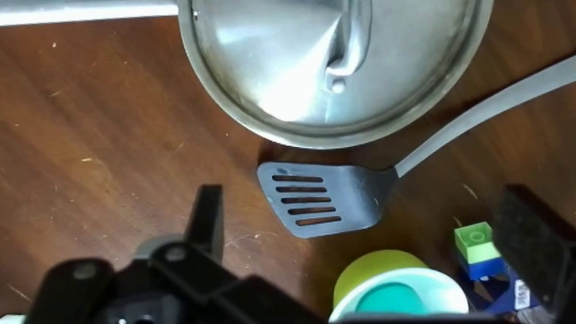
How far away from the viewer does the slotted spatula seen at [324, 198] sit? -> Approximately 43.1 cm.
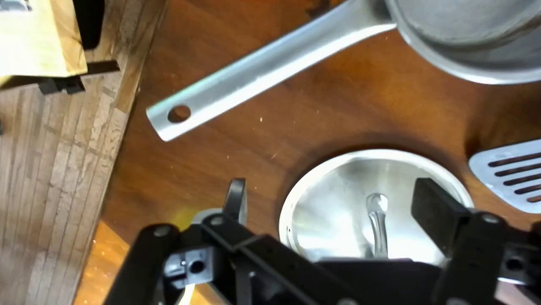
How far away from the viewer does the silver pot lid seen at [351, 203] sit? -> Approximately 31.0 cm.
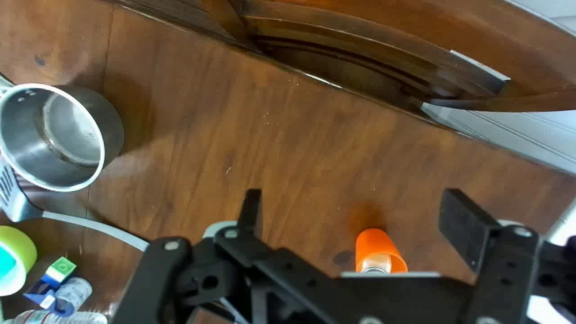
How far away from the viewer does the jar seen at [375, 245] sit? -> Approximately 53.3 cm.
